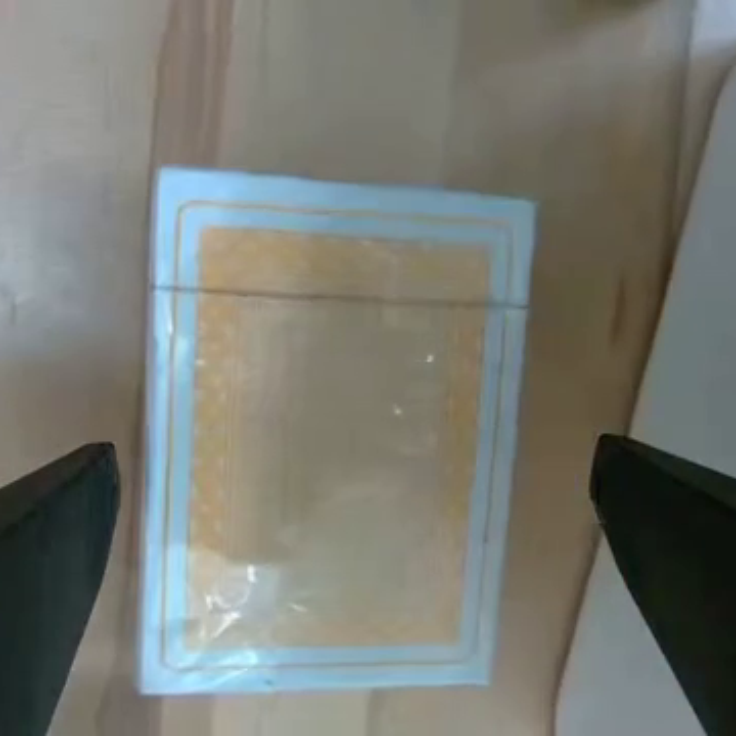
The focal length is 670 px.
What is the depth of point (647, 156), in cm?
14.3
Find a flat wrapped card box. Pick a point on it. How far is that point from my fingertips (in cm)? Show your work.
Where the fingertips would meet: pixel (373, 477), depth ≈ 10.9 cm
Flat wrapped card box: pixel (344, 428), depth ≈ 12.0 cm
Forward = object depth − fingertip depth = 12.0 − 10.9 = 1.1 cm
Right of the fingertips ≈ -0.4 cm
Down from the fingertips ≈ -0.7 cm
Straight-line distance = √(forward² + right² + down²) = √(1.1² + (-0.4)² + (-0.7)²) = 1.4 cm
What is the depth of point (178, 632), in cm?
11.9
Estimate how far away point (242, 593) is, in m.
0.120
